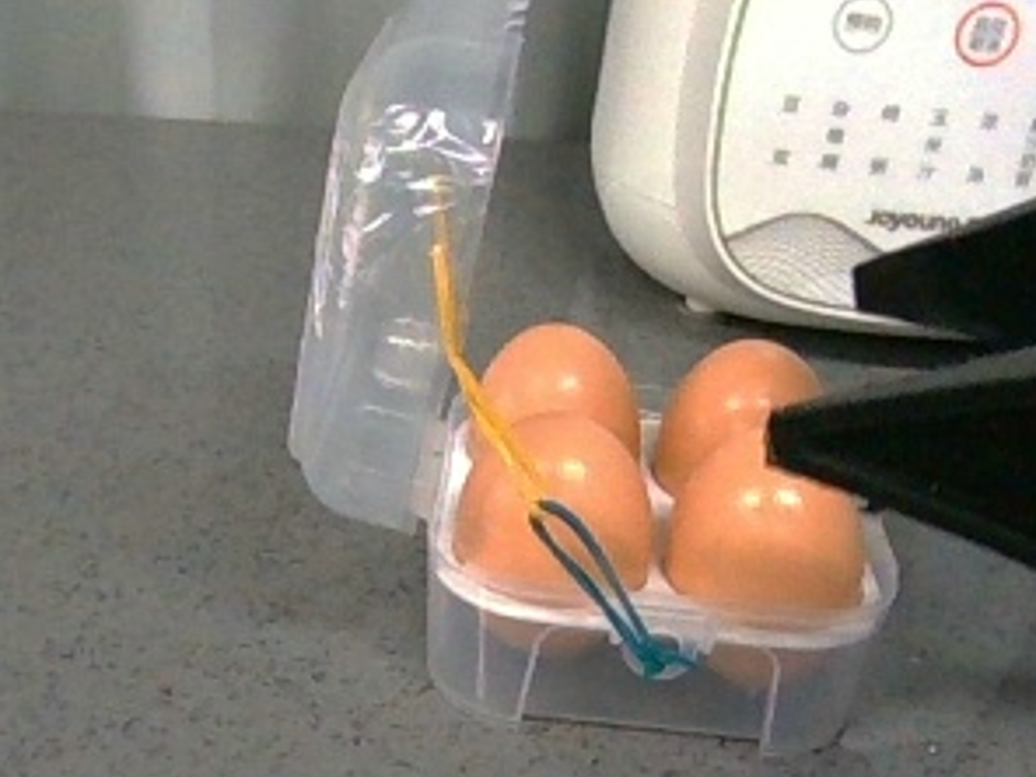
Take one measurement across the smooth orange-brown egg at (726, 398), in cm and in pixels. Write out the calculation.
Actual size ~ 4.0 cm
Edge pixels: (656, 449), (794, 351)
Size in pixels = sqrt((794 - 656)**2 + (449 - 351)**2) = 169 px
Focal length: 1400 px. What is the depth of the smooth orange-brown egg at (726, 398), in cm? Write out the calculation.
Distance from the camera = focal length * actual size / size in pixels = 1400 * 4.0 / 169 = 33.1 cm
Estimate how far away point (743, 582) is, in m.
0.290
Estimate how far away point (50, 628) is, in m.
0.334
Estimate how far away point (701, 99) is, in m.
0.447
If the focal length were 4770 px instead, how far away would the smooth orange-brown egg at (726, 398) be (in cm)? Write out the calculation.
Distance from the camera = focal length * actual size / size in pixels = 4770 * 4.0 / 169 = 112.9 cm
